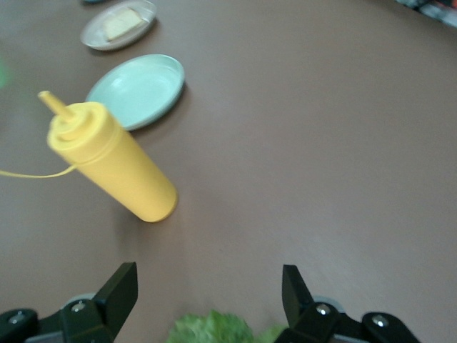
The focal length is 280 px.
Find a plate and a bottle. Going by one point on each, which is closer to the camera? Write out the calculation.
Plate: pixel (141, 88), depth ≈ 53.8 cm
Bottle: pixel (84, 135), depth ≈ 24.6 cm
Compare the depths: 24.6 < 53.8
Closer: bottle
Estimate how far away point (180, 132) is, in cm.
45.3
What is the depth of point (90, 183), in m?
0.444
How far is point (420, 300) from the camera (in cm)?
25.2
